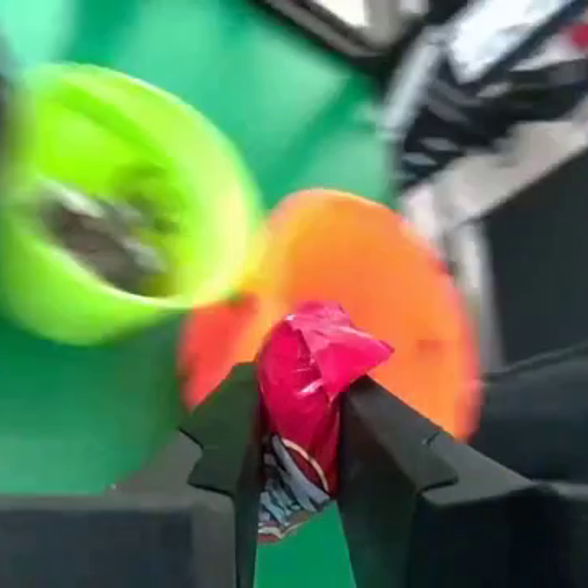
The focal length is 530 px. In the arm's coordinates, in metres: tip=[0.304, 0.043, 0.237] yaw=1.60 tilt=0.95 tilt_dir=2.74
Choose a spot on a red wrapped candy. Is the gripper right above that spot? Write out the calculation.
Red wrapped candy: at (302, 410)
Where the gripper would land: (297, 391)
Gap right in the picture ≈ -0.011 m
Gap up in the picture ≈ -0.010 m
Picture right, in the arm's axes = (cos(yaw), sin(yaw)) = (cos(1.60), sin(1.60)) = (-0.029, 1.000)
Picture up, in the arm's axes = (-sin(yaw), cos(yaw)) = (-1.000, -0.029)
Move = gap right · picture right + gap up · picture up = -0.011 · (-0.029, 1.000) + (-0.010) · (-1.000, -0.029) = (0.010, -0.011) m
Target = tip + move = (0.304, 0.043) + (0.010, -0.011) = (0.314, 0.032) m
Distance to move = √(0.010² + (-0.011)²) = 0.015 m
Lined up (within 0.02 m)? 0.015 < 0.02, so yes
